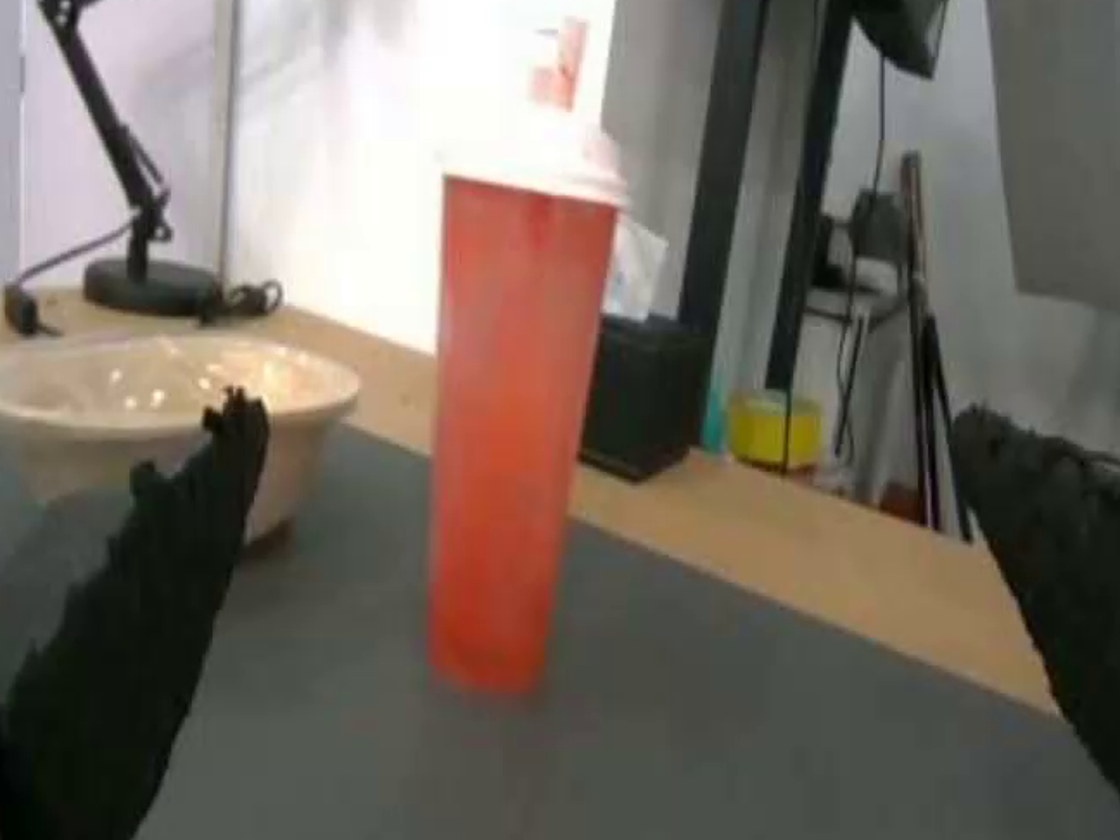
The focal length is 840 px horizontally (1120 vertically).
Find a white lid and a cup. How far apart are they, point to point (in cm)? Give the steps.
White lid: pixel (529, 147), depth: about 33.8 cm
Cup: pixel (529, 211), depth: about 33.8 cm
Difference across the image: about 1.9 cm
Depth difference = 33.8 - 33.8 = 0.0 cm
Straight-line distance = sqrt(difference across the image^2 + depth difference^2) = sqrt(1.9^2 + 0.0^2) = 1.9 cm
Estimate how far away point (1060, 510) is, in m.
0.10
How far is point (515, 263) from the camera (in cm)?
34.0
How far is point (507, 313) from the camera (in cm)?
34.5
